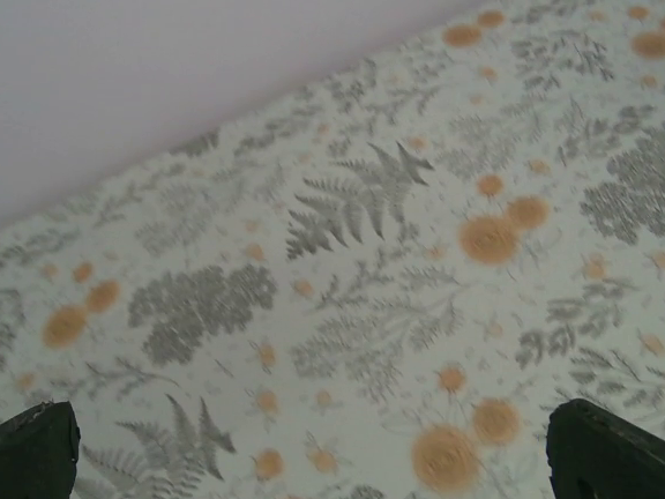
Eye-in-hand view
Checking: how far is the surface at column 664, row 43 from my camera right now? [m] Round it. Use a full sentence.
The estimated depth of the surface at column 664, row 43 from the camera is 0.50 m.
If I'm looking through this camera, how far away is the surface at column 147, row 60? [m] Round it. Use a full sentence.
Judging by eye, the surface at column 147, row 60 is 0.44 m from the camera.
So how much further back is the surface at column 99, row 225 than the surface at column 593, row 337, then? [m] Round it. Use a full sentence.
Along the optical axis, the surface at column 99, row 225 is offset behind the surface at column 593, row 337 by 0.12 m.
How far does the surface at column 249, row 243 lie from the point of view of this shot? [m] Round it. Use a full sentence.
The camera is separated from the surface at column 249, row 243 by 0.44 m.
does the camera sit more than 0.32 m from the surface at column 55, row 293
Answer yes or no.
Yes.
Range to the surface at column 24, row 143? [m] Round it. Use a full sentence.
The surface at column 24, row 143 has a depth from the camera of 0.45 m.
